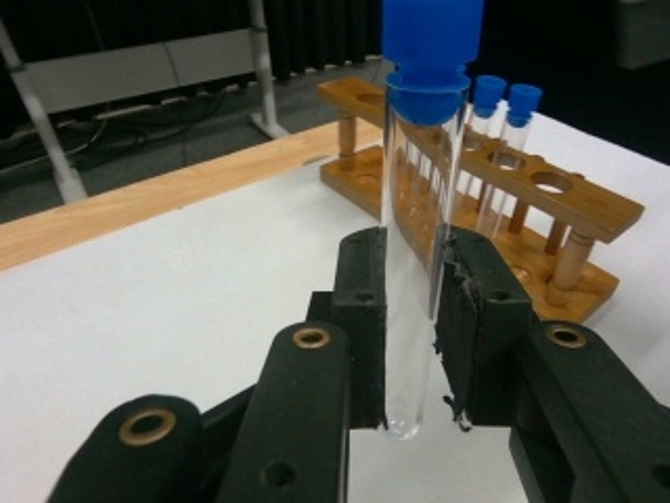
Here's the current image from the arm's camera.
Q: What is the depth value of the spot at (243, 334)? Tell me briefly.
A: Close to 27.6 centimeters.
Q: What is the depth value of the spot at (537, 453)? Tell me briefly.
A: Close to 7.1 centimeters.
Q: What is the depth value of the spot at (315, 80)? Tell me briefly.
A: Close to 236.0 centimeters.
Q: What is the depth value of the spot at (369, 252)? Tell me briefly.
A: Close to 9.6 centimeters.
